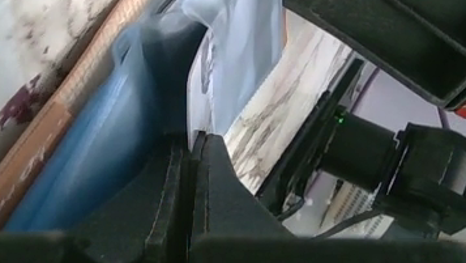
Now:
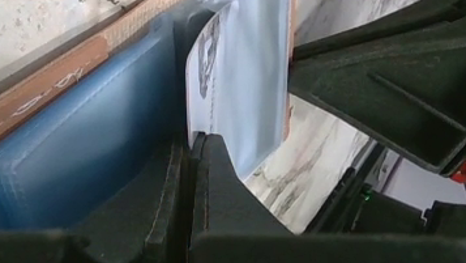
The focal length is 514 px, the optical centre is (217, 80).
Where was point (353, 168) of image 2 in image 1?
[328, 90]
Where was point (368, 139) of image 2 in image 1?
[345, 60]
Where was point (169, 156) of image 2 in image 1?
on the gripper
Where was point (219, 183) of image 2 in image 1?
on the gripper
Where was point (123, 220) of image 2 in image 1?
on the gripper
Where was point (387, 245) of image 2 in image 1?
on the gripper
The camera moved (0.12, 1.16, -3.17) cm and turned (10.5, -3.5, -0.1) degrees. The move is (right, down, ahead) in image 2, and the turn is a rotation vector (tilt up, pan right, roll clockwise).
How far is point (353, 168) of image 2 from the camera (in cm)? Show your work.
Same point in image 1: (328, 90)
Lens distortion: small
With the camera's turn undone = (328, 90) rotated by (-10.5, 3.5, 0.1) degrees = (364, 187)
Disparity in y = 187 - 168 = 19 px
Pixels from centre = 187 - 80 = 107 px
Depth = (focal length * move down - pixels from centre * move ahead) / disparity = (514 * 1.16 - 107 * (-3.17)) / 19 = (596.24 - (-339.19)) / 19 = 935.43 / 19 = 49.2 cm
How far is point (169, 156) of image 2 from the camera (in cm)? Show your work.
Same point in image 1: it moves with the camera, so can't triangulate
Depth ~ 12.1 cm
